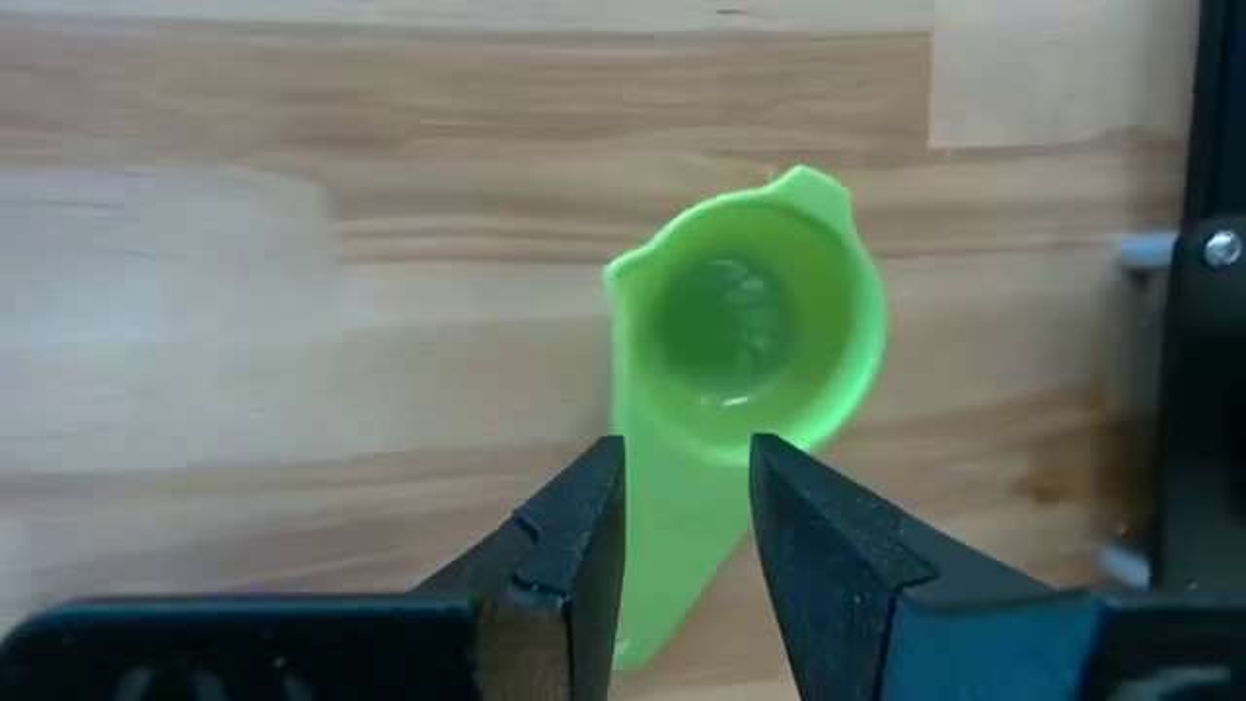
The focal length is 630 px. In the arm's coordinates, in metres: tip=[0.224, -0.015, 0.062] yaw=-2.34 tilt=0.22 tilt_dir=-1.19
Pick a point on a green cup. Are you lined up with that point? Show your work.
Green cup: pixel (750, 322)
Going straight down, the gripper lands at: (661, 401)
Offset right in the picture: about 0.029 m
Offset up in the picture: about 0.016 m
Picture right, in the arm's axes = (cos(yaw), sin(yaw)) = (cos(-2.34), sin(-2.34)) = (-0.696, -0.718)
Picture up, in the arm's axes = (-sin(yaw), cos(yaw)) = (0.718, -0.696)
Move = offset right * picture right + offset up * picture up = 0.029 * (-0.696, -0.718) + 0.016 * (0.718, -0.696) = (-0.009, -0.032) m
Target = tip + move = (0.224, -0.015) + (-0.009, -0.032) = (0.215, -0.047) m
Length of the move = sqrt((-0.009)^2 + (-0.032)^2) = 0.033 m
Lined up (within 0.02 m)? 0.033 >= 0.02, so no
